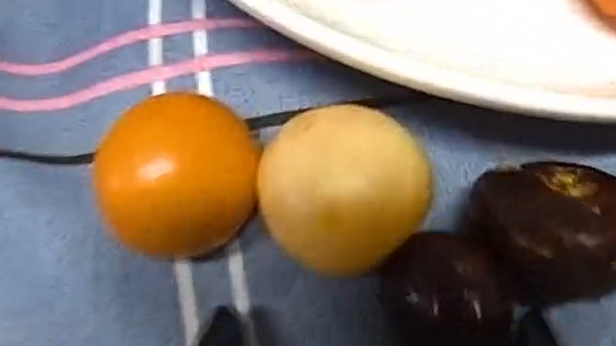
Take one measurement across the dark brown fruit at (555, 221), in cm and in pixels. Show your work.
Actual size ≈ 3.0 cm
Edge pixels: (546, 162), (568, 300)
Apparent size = √((568 − 546)² + (300 − 162)²) = 140 px
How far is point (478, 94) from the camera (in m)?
0.12
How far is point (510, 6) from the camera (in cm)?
16.1
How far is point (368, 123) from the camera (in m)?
0.12
